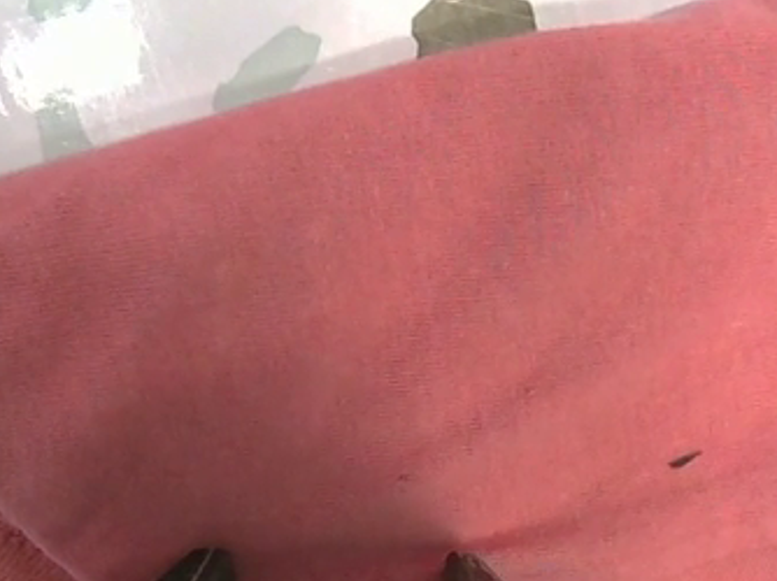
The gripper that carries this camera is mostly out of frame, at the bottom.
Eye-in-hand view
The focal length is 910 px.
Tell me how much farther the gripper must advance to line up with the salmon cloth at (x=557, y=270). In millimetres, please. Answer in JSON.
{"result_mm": 27}
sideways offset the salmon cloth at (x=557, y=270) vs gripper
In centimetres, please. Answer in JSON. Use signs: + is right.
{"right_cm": 3.4}
